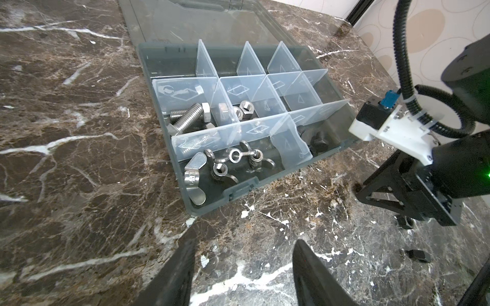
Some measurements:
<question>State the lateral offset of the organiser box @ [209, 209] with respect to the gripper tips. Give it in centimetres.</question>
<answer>For the organiser box @ [209, 209]: 3.0 cm left.</answer>
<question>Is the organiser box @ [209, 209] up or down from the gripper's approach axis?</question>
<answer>The gripper should go down.</answer>
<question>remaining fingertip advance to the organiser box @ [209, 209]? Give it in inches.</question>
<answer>2.0 in.</answer>
